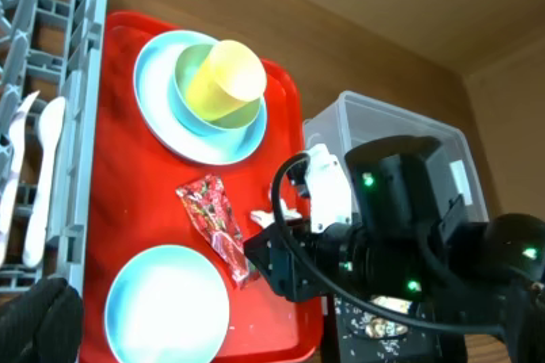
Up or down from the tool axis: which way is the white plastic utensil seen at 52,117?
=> down
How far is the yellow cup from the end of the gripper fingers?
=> 41 cm
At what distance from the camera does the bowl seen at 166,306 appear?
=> 43 cm
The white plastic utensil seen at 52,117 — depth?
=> 40 cm
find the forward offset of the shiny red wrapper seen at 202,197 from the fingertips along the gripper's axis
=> 36 cm
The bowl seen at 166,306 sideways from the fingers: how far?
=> 12 cm to the left
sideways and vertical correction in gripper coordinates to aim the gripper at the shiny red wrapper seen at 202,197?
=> 10 cm to the left, 20 cm down
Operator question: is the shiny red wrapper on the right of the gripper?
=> no
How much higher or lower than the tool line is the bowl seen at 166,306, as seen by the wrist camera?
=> 26 cm down
